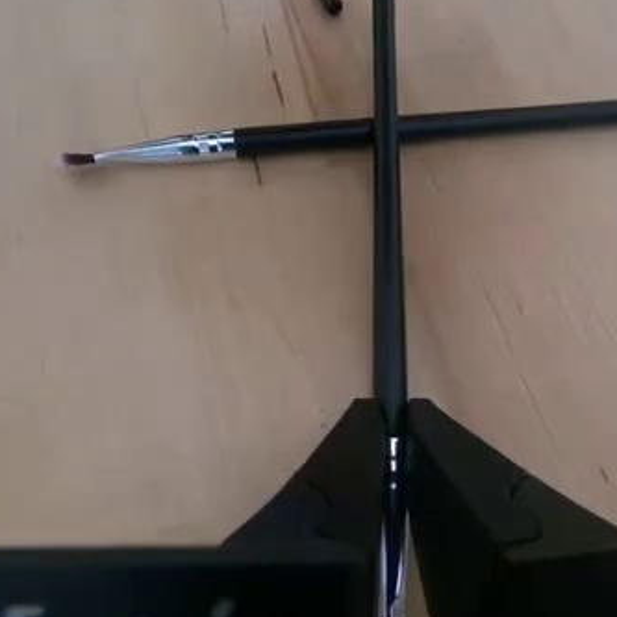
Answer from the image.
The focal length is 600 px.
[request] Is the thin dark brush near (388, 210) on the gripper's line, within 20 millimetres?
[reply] No.
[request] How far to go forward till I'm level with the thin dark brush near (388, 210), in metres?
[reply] 0.015 metres.
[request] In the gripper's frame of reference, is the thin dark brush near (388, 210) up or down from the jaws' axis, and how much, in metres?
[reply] Up by 0.038 metres.
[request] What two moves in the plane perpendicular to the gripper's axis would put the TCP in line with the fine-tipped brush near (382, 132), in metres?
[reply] Left by 0.002 metres, then up by 0.051 metres.
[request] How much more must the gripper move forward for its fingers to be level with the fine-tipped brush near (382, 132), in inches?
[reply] 1.0 inches.
